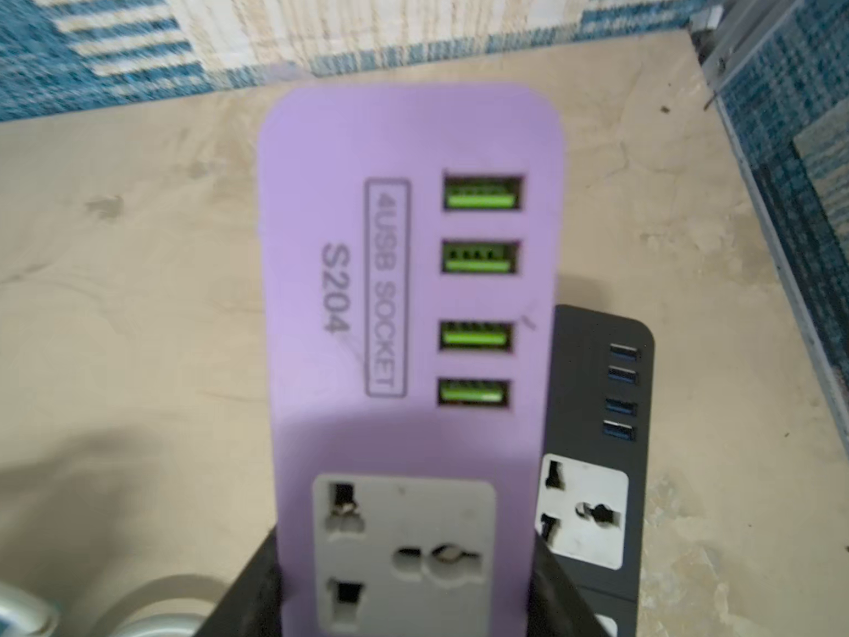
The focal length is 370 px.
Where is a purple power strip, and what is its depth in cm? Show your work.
Position in the image: (360, 149)
Edges: (268, 372), (547, 372)
Apparent size = 547 - 268 = 279 px
Real size ~ 4.6 cm
Depth = focal length * real size / apparent size = 370 * 4.6 / 279 = 6.1 cm
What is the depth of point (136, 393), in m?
0.196
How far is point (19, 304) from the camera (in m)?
0.211
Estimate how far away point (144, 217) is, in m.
0.222
